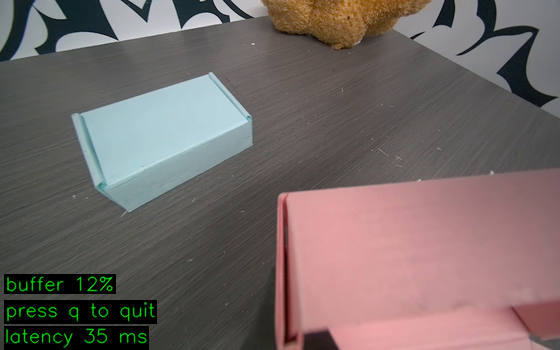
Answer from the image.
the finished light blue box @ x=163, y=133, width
4.4 inches
